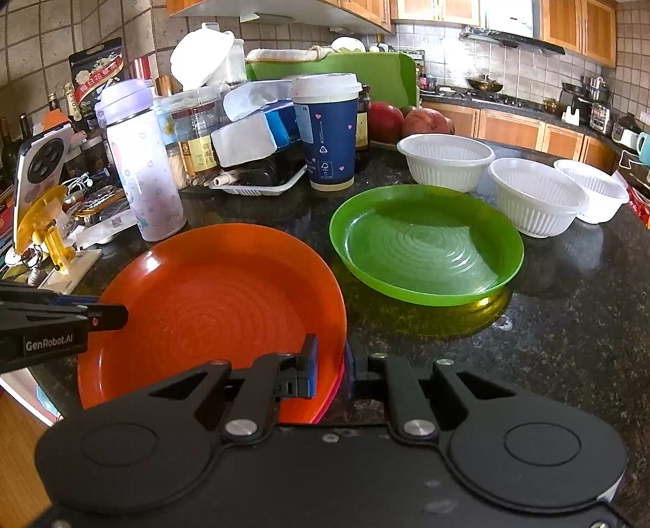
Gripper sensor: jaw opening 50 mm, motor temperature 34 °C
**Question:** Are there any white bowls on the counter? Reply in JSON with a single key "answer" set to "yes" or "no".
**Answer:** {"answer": "yes"}

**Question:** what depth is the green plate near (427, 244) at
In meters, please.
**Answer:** Approx. 0.291 m

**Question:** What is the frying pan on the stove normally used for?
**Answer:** Frying food

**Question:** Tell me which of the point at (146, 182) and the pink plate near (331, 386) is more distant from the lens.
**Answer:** The point at (146, 182)

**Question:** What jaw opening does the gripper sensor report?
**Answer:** 50 mm

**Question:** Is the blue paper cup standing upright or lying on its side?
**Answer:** Standing upright

